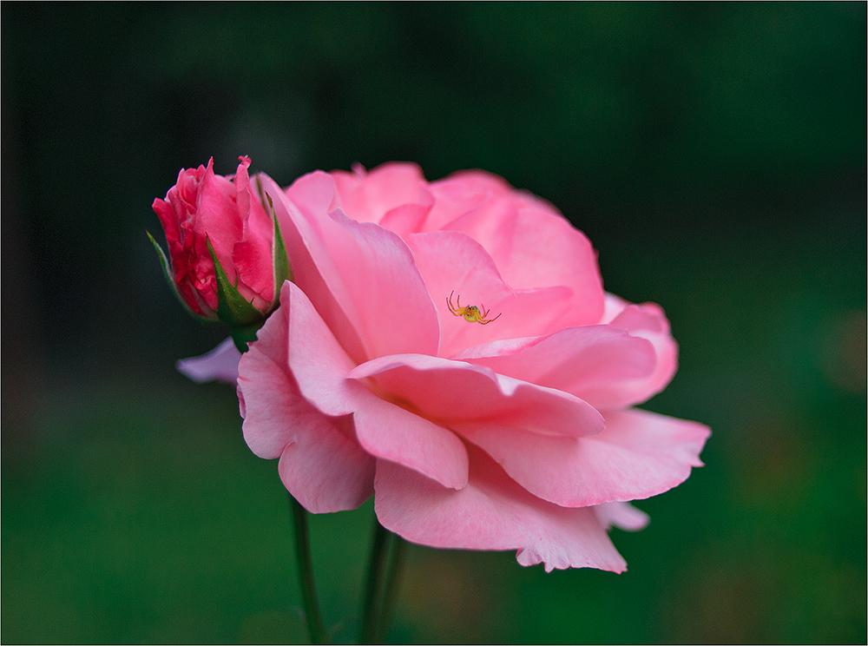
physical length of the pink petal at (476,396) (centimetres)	5.4
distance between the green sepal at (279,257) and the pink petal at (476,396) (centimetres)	5.1
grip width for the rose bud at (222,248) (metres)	0.026
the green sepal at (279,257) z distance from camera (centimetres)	21.0
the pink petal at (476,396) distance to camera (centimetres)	21.1
